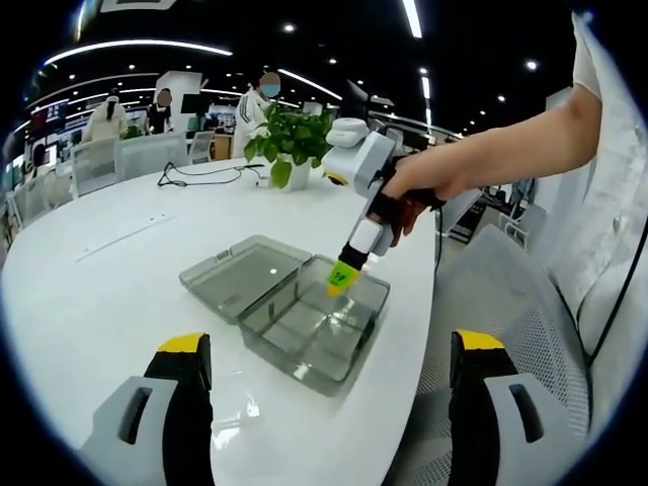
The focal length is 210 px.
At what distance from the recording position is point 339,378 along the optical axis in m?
0.145

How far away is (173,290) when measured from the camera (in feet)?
0.769

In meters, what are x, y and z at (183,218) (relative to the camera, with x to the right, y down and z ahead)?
(-0.339, -0.055, 0.415)

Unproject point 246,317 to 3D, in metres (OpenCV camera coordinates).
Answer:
(-0.083, 0.076, 0.195)

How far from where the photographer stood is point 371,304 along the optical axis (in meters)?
0.281

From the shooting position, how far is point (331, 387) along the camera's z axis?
6.90 inches

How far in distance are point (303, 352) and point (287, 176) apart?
55.6 centimetres

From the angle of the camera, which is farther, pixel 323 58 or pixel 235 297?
pixel 323 58

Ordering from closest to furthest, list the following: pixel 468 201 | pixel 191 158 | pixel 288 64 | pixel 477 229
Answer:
pixel 468 201, pixel 191 158, pixel 477 229, pixel 288 64

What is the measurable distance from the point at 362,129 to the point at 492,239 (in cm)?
28.1

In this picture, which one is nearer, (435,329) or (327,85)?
(435,329)

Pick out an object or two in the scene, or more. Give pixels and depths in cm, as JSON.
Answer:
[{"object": "box", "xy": [294, 314], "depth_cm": 25.5}]

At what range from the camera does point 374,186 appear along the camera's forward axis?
0.199m

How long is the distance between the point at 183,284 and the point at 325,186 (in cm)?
70.8

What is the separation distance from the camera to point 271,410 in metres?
0.142

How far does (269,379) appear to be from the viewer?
17.1 cm

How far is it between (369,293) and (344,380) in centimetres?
14.7

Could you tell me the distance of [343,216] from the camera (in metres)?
0.584
